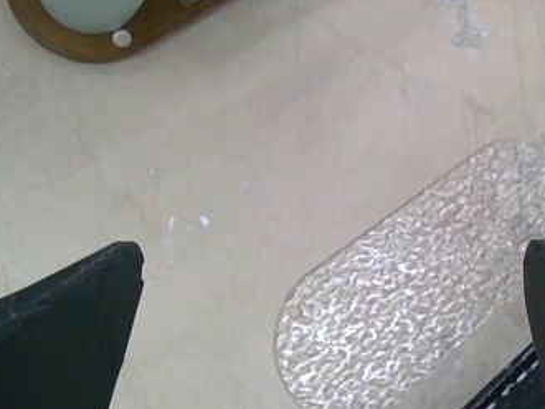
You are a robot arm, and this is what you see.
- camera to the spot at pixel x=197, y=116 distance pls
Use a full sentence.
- The distance between the camera and the spot at pixel x=197, y=116 comes out to 18.0 inches.
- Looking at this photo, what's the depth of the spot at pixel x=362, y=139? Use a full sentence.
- The spot at pixel x=362, y=139 sits 19.3 inches from the camera.
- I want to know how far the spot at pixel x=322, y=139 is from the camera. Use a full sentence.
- The camera is separated from the spot at pixel x=322, y=139 by 19.0 inches.
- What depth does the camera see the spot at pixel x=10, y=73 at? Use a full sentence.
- In camera coordinates, the spot at pixel x=10, y=73 has a depth of 16.8 inches.
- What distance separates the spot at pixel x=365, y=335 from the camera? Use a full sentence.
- The spot at pixel x=365, y=335 sits 19.0 inches from the camera.
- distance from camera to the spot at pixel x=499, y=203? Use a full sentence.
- Measured from the camera, the spot at pixel x=499, y=203 is 20.6 inches away.
